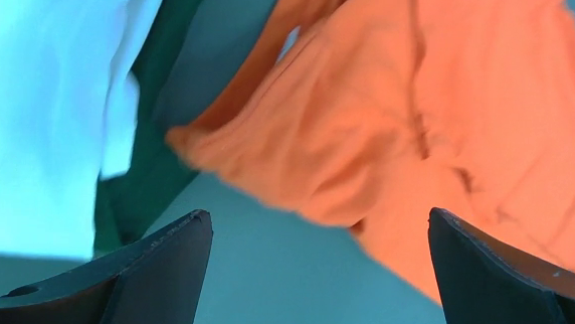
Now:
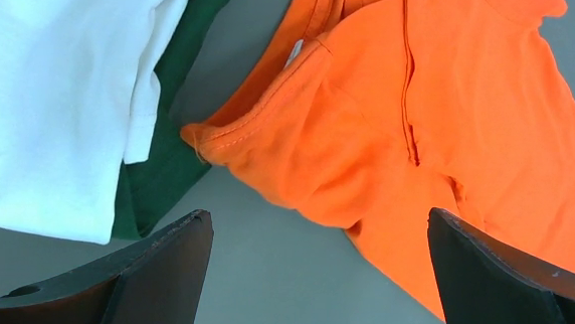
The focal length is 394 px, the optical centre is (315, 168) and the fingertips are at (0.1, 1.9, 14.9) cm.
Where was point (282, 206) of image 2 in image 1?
[279, 209]
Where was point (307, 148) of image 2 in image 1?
[304, 147]
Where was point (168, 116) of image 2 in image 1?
[151, 120]
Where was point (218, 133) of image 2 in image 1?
[204, 140]
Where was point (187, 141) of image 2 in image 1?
[173, 145]
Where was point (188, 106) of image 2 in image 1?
[172, 108]
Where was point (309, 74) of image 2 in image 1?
[304, 69]
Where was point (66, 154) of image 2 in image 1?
[40, 170]
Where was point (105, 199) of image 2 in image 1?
[83, 215]
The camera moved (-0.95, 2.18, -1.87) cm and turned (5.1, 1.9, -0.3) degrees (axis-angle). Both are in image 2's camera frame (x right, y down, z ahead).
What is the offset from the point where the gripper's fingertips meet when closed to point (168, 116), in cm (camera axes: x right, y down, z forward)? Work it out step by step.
Match in image 1: (151, 120)
Lens distortion: small
With the camera's turn undone = (151, 120) rotated by (-5.1, -1.9, 0.3) degrees = (137, 154)
Shift in y = 154 − 116 = 38 px
Pixels from centre = 154 − 168 = -14 px
Depth = (focal length × move down − pixels from centre × move ahead) / shift = (394 × 2.18 − (-14) × (-1.87)) / 38 = (858.92 − 26.18) / 38 = 832.74 / 38 = 21.9 cm
Right of the camera = (x − centre x) × depth / focal length = (168 − 315) × 21.9 / 394 = -8.2 cm
Down from the camera = (y − centre y) × depth / focal length = (116 − 168) × 21.9 / 394 = -2.9 cm
From the fingertips = (right, down, depth) − fingertips = (-8.2, -2.9, 21.9) − (0.1, 1.9, 14.9) = (-8.3, -4.8, 7.0) cm
Between the fingers? no
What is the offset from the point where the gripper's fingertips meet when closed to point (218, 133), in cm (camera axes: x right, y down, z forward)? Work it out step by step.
Match in image 1: (204, 140)
Lens distortion: small
With the camera's turn undone = (204, 140) rotated by (-5.1, -1.9, 0.3) degrees = (190, 174)
Shift in y = 174 − 133 = 41 px
Pixels from centre = 174 − 168 = 6 px
Depth = (focal length × move down − pixels from centre × move ahead) / shift = (394 × 2.18 − 6 × (-1.87)) / 41 = (858.92 − (-11.22)) / 41 = 870.14 / 41 = 21.2 cm
Right of the camera = (x − centre x) × depth / focal length = (218 − 315) × 21.2 / 394 = -5.2 cm
Down from the camera = (y − centre y) × depth / focal length = (133 − 168) × 21.2 / 394 = -1.9 cm
From the fingertips = (right, down, depth) − fingertips = (-5.2, -1.9, 21.2) − (0.1, 1.9, 14.9) = (-5.3, -3.8, 6.3) cm
Between the fingers? no
